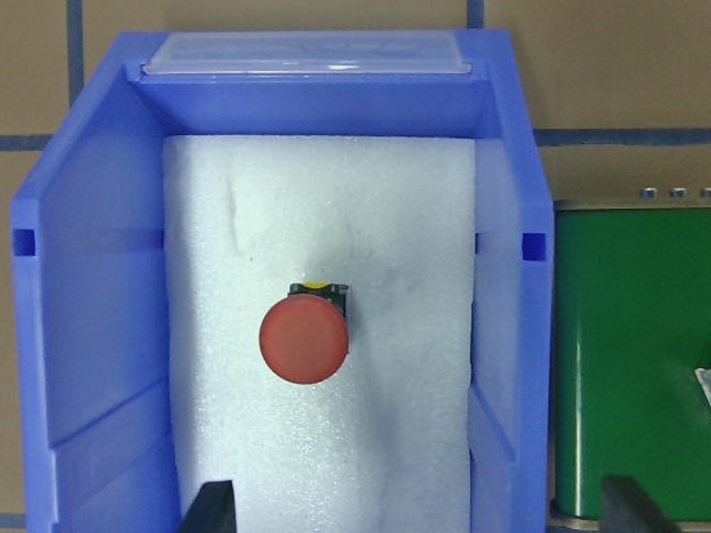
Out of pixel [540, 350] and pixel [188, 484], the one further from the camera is pixel [188, 484].
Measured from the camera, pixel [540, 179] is 22.4 centimetres away.
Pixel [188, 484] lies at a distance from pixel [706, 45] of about 38.7 centimetres.
